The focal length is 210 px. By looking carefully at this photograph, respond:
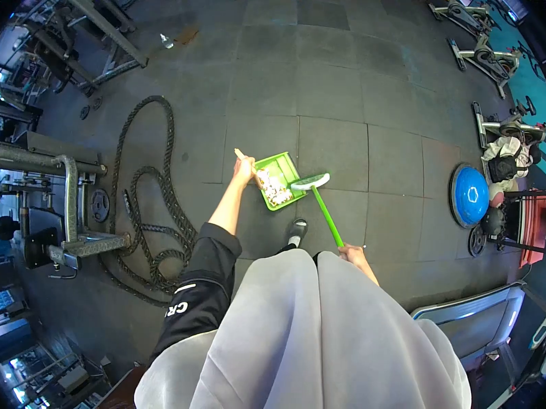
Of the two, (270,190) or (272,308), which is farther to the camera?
(270,190)

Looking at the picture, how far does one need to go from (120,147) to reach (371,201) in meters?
1.947

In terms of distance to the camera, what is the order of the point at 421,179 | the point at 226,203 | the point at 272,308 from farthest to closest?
the point at 421,179, the point at 226,203, the point at 272,308

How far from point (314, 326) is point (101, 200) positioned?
1.904 m

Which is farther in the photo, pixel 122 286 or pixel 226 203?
pixel 122 286

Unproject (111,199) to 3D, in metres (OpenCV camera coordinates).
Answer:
(-1.317, -0.052, 1.343)

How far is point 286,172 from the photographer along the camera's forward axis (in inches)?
52.69

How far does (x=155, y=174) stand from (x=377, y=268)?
1.668 meters

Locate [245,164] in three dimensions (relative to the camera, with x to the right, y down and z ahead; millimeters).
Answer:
(-72, -104, 533)

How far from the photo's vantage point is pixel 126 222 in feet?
4.324

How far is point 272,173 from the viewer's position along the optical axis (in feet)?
4.386

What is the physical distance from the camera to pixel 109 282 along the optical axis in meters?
1.488

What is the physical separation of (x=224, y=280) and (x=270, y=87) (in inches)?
56.14

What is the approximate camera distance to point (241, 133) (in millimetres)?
1391

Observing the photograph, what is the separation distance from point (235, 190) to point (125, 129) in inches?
60.35

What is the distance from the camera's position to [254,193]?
4.295ft

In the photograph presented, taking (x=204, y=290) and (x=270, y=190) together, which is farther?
(x=270, y=190)

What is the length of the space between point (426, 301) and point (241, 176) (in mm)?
1629

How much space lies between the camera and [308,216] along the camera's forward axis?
1.302 metres

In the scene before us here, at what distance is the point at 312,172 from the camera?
134.7 centimetres

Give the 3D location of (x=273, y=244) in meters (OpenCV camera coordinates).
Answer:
(0.005, 0.241, 1.269)

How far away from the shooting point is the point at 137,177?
134.1 cm

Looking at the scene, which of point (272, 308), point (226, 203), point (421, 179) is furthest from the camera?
point (421, 179)
